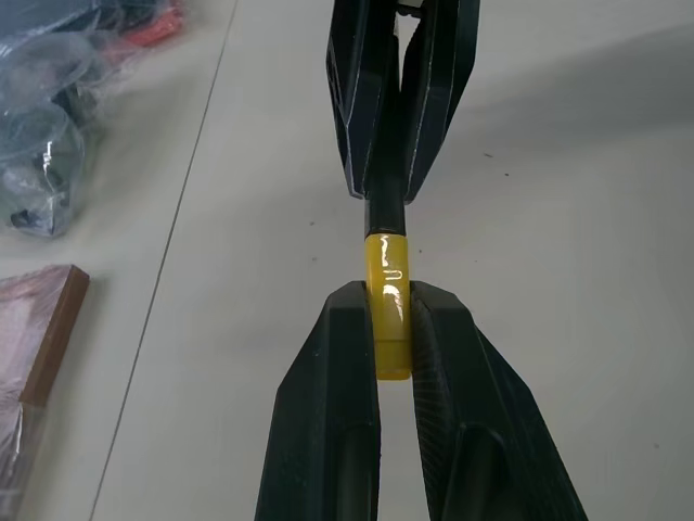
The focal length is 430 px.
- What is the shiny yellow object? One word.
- Cap
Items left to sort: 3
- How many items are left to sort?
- There are 3 items left to sort.
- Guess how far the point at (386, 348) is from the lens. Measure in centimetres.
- 9.4 centimetres
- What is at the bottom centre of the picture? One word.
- Gripper
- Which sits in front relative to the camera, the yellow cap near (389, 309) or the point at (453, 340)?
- the point at (453, 340)
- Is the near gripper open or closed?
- Closed on an object
